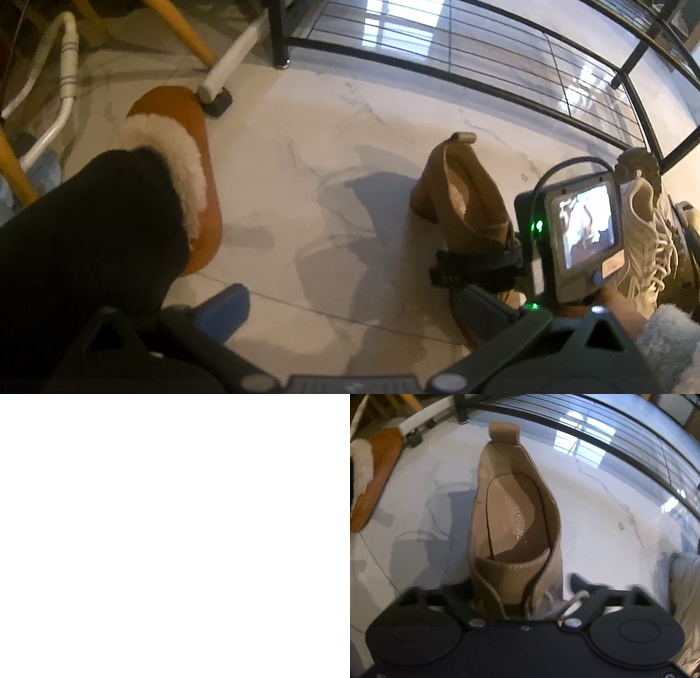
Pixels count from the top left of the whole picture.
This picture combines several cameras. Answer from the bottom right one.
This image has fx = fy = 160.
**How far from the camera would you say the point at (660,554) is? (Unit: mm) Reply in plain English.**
The point at (660,554) sits about 210 mm away.

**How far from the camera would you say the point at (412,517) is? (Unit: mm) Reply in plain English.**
The point at (412,517) sits about 216 mm away.

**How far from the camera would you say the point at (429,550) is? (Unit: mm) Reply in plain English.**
The point at (429,550) sits about 198 mm away.

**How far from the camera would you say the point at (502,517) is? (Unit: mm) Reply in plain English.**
The point at (502,517) sits about 119 mm away.

